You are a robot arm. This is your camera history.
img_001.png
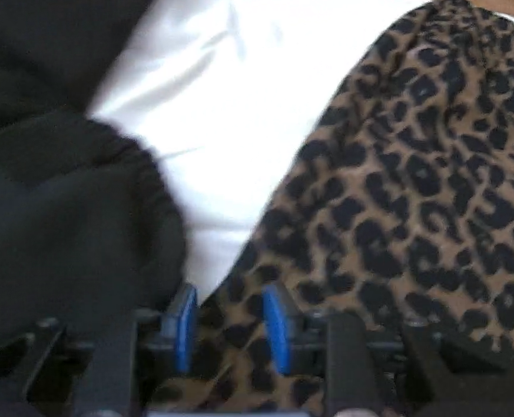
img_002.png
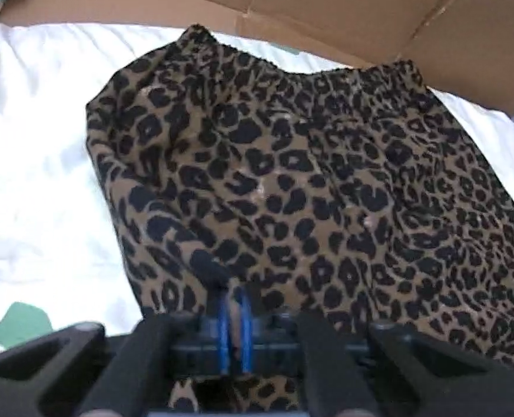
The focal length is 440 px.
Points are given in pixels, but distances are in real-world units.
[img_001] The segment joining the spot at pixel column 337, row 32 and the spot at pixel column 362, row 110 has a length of 8.0 cm.
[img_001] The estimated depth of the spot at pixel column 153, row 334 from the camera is 9.3 cm.
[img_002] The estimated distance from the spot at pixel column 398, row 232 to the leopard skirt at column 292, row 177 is 11.2 cm.
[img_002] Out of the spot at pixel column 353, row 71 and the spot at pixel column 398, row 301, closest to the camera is the spot at pixel column 398, row 301.
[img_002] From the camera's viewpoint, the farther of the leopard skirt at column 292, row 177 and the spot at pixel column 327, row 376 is the leopard skirt at column 292, row 177.
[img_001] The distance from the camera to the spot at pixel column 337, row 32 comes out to 29.3 cm.
